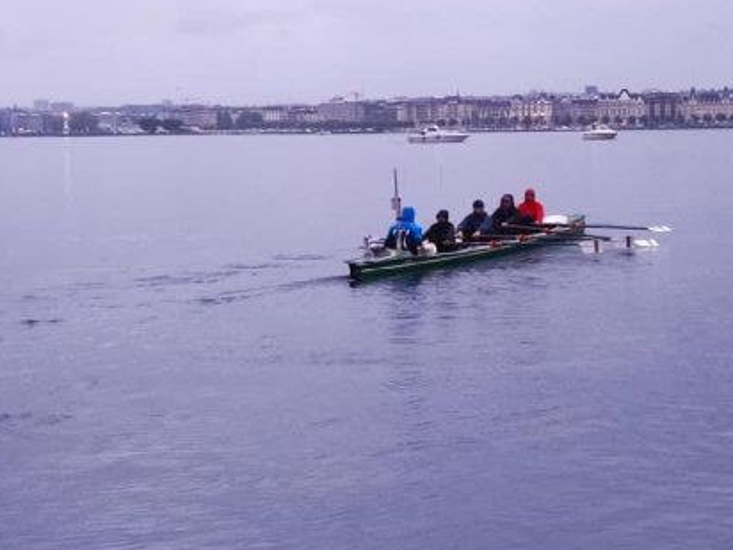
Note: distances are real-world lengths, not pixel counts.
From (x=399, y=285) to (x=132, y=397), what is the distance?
1411cm

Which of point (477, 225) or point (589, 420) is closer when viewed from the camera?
point (589, 420)

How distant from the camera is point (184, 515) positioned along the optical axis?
16.4 metres

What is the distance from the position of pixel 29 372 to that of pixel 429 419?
28.3 ft

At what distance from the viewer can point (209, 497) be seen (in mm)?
17186

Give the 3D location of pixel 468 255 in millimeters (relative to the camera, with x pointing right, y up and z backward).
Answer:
(3157, 604, -38898)

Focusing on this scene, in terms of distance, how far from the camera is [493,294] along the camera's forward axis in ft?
114

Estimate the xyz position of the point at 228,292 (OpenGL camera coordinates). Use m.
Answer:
(-3.89, -0.50, -35.57)

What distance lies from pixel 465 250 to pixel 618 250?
9581 millimetres

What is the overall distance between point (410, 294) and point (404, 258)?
5.72ft

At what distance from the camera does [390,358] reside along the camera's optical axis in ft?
86.3

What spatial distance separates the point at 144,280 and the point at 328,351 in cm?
1305

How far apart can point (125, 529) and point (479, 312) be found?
56.0 feet

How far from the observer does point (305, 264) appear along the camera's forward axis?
139ft

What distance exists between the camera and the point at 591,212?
66.3 metres

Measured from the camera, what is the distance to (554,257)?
143 ft

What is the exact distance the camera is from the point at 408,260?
1425 inches

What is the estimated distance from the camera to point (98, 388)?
23635mm

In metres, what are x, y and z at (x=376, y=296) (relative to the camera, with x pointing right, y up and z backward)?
(0.27, -0.58, -34.16)

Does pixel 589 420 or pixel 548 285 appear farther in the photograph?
pixel 548 285
